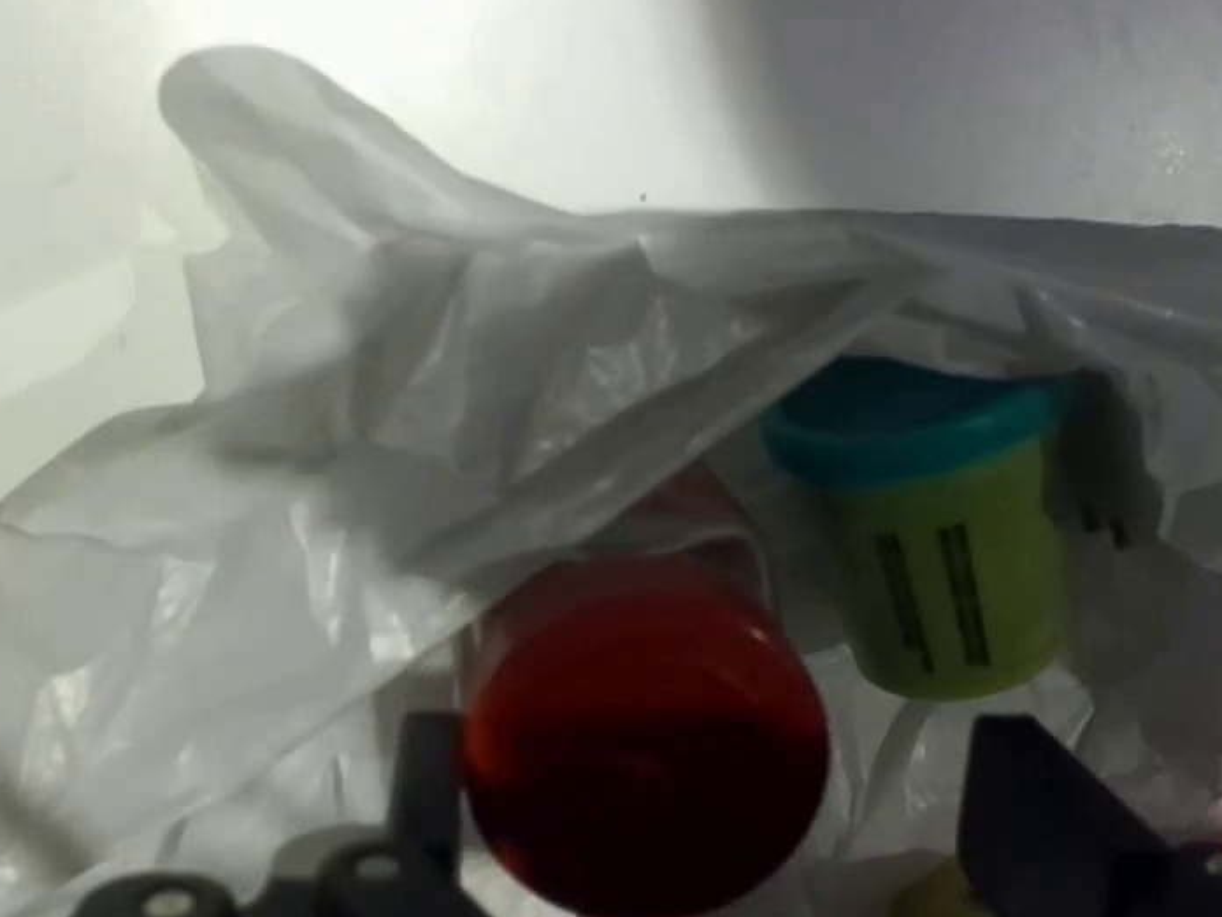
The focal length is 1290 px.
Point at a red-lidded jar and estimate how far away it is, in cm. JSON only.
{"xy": [646, 747], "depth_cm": 14.6}
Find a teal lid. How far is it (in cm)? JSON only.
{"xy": [919, 434], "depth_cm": 20.0}
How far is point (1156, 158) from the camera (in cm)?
23.0
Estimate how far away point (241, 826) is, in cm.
23.1
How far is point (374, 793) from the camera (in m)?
0.232
